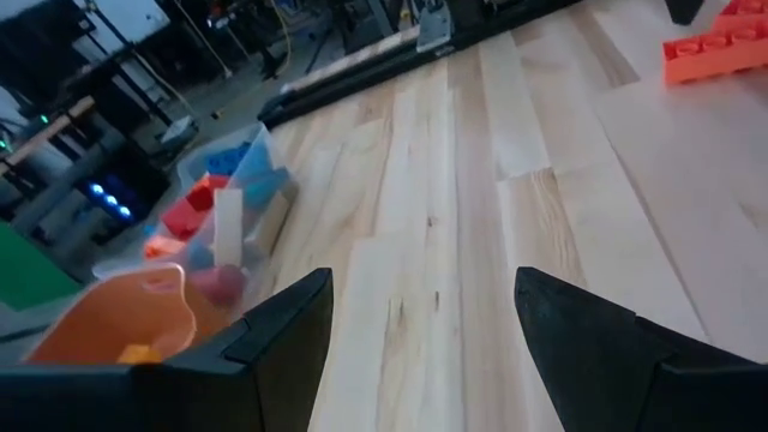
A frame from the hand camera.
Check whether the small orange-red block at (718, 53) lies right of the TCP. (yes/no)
Yes
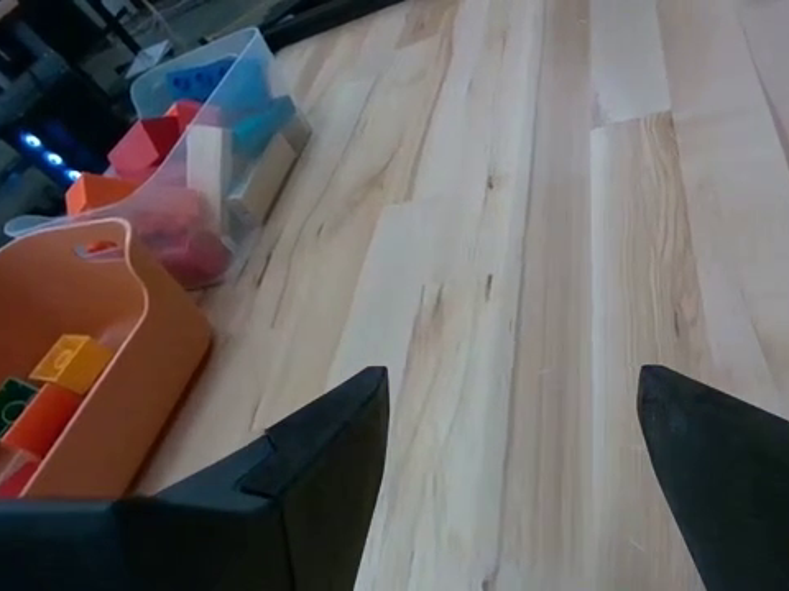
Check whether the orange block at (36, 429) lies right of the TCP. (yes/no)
No
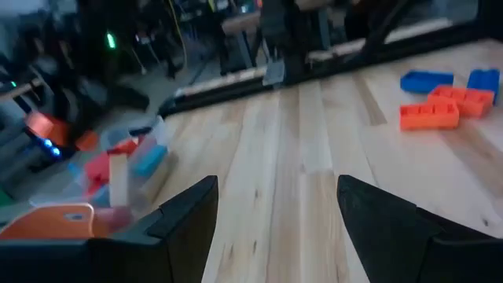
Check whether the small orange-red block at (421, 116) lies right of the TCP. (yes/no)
Yes
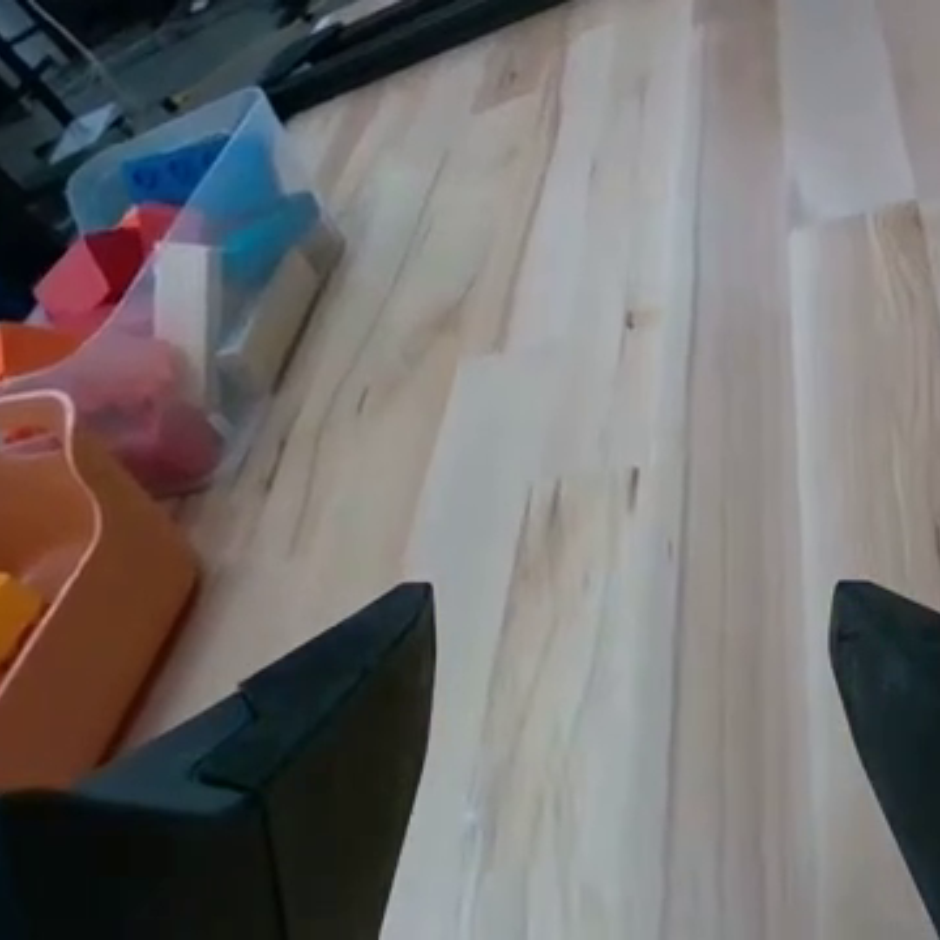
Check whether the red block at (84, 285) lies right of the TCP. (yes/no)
No
